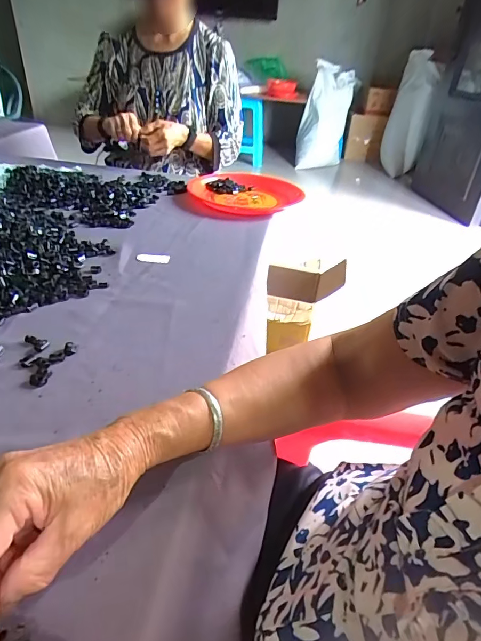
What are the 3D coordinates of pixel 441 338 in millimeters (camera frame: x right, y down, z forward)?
(141, 13, 287)

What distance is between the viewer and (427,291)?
314mm

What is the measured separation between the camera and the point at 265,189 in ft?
3.207

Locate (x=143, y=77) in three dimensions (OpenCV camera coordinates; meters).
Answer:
(-0.266, -0.663, 1.115)

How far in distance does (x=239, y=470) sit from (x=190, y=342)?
0.164m

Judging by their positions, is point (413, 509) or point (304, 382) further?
point (304, 382)

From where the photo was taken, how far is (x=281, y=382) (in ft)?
1.157

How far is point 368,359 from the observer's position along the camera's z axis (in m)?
0.348

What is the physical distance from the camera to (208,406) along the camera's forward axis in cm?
32.4

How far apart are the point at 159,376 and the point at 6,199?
58.4 cm

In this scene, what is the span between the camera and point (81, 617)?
253 mm

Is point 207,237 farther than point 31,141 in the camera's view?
No

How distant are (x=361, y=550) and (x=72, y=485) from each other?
0.194 m

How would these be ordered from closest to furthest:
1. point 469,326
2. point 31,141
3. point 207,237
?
point 469,326
point 207,237
point 31,141

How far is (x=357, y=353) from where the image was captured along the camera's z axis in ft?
1.147

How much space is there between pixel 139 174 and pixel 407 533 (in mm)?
1017

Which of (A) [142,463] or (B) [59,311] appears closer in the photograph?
(A) [142,463]

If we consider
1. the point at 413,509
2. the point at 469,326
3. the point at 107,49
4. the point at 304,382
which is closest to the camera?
the point at 413,509

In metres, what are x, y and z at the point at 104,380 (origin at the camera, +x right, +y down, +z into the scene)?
(-0.142, 0.062, 0.425)

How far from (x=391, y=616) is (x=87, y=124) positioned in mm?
1247

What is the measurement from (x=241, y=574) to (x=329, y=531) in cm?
8.4

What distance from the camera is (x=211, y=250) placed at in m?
0.701

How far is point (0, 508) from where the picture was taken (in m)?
0.228
